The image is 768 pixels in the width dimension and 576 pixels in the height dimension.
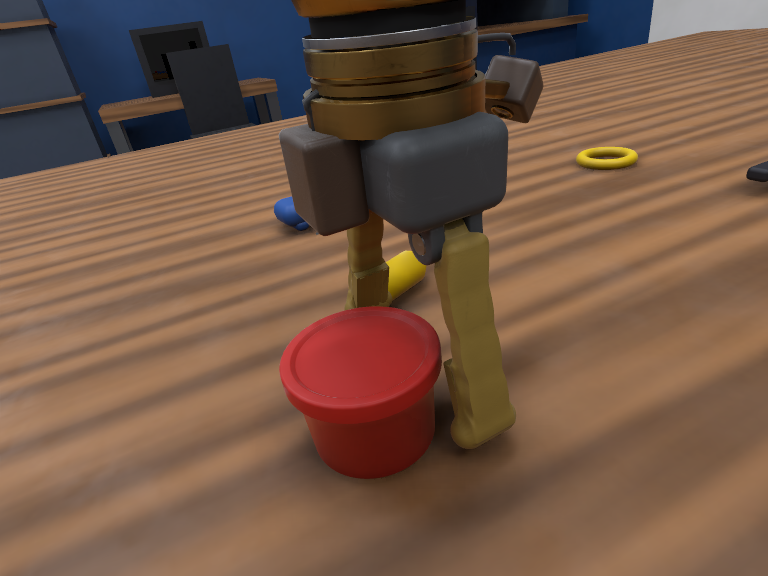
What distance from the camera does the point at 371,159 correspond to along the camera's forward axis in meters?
0.161

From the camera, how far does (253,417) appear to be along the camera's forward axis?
25.0 centimetres

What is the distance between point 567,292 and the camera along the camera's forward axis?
1.037 feet

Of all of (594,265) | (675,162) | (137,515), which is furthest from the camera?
(675,162)

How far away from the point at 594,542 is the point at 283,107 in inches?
176.57

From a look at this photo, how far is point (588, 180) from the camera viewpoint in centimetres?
50.1

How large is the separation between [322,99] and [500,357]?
122 millimetres

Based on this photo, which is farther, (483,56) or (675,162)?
(483,56)

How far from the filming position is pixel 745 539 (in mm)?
164

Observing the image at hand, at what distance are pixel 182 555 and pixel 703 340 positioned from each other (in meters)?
0.279

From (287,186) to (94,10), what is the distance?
151.21 inches

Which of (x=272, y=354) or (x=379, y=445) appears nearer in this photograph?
(x=379, y=445)

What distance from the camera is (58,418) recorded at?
271 millimetres

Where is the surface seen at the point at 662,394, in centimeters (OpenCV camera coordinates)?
(13.7, 5.2, 22.7)

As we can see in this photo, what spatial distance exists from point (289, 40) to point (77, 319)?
4.256 m

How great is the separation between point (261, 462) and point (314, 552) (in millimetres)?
56

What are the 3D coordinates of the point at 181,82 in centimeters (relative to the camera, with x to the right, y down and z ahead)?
(-138.0, -140.1, 315.0)

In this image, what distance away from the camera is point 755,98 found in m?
0.721

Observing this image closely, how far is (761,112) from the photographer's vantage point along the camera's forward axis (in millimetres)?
646

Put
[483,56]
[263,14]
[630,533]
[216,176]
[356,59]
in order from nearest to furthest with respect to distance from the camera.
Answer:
[356,59] < [630,533] < [216,176] < [483,56] < [263,14]

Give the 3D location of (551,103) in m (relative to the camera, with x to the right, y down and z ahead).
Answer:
(0.326, -0.359, 0.899)

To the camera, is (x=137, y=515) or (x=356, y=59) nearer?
(x=356, y=59)

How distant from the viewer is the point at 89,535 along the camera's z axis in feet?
0.656
